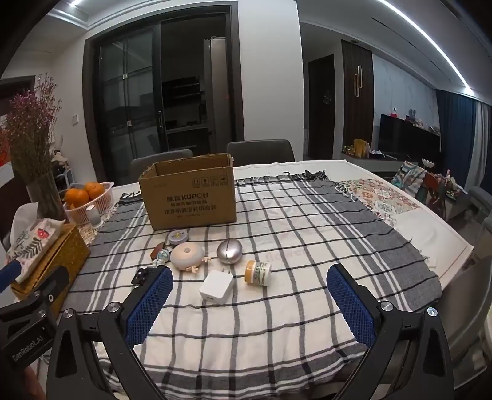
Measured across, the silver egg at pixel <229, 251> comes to 2.0 inches.
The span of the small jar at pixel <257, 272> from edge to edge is 1.6 inches.
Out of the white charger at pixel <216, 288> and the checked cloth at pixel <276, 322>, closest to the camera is the checked cloth.
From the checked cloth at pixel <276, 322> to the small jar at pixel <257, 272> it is 3.6 inches.
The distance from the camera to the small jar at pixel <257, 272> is 11.9 inches.
